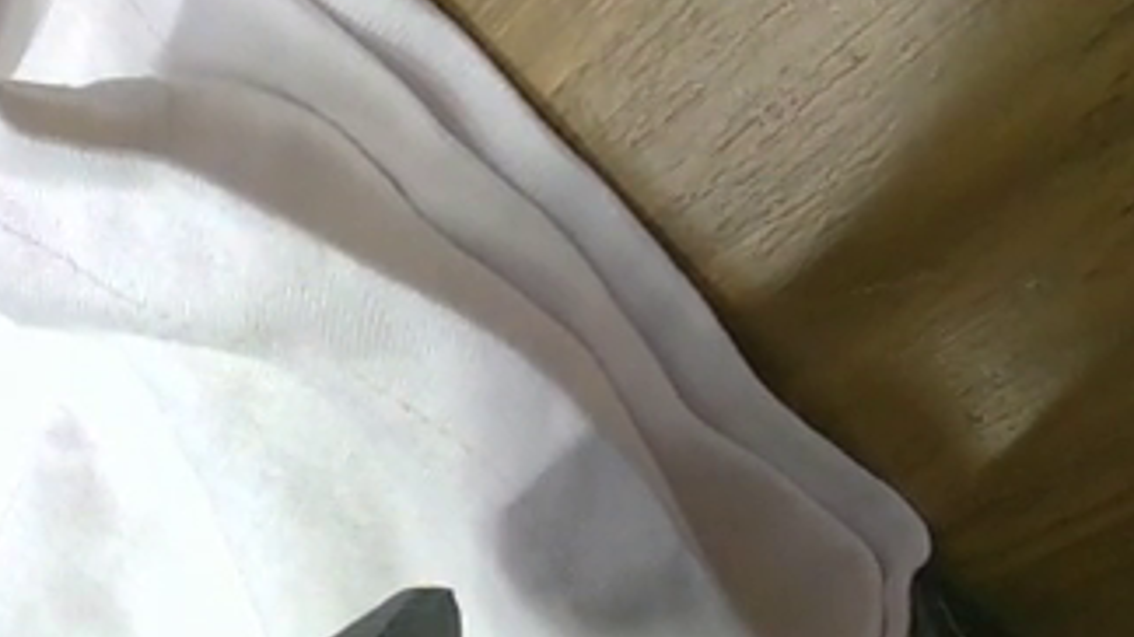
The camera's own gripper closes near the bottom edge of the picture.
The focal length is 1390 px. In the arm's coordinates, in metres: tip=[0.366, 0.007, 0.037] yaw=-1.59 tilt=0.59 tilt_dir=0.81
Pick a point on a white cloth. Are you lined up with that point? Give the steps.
White cloth: at (106, 295)
Spot straight below the gripper: (675, 616)
Error right in the image ~ -0.052 m
Error up in the image ~ 0.035 m
Image right, in the arm's axes = (cos(yaw), sin(yaw)) = (cos(-1.59), sin(-1.59)) = (-0.019, -1.000)
Image up, in the arm's axes = (-sin(yaw), cos(yaw)) = (1.000, -0.019)
Move = error right * image right + error up * image up = -0.052 * (-0.019, -1.000) + 0.035 * (1.000, -0.019) = (0.036, 0.051) m
Target = tip + move = (0.366, 0.007) + (0.036, 0.051) = (0.402, 0.058) m
Distance to move = sqrt(0.036**2 + 0.051**2) = 0.062 m
Lined up (within 0.02 m)? 0.062 >= 0.02, so no
